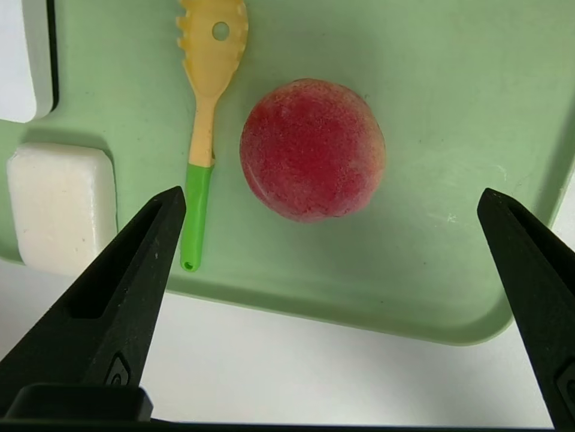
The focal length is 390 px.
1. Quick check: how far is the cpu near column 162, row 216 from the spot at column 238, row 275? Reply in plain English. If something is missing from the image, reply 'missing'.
missing
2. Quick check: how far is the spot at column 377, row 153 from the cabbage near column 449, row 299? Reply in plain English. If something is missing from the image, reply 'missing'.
missing
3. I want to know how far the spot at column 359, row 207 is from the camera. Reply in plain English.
Its depth is about 7.1 inches.
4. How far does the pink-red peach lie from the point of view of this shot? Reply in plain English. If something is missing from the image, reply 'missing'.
The pink-red peach sits about 6.5 inches away.
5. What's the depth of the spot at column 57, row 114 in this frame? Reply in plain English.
The spot at column 57, row 114 sits about 9.9 inches away.
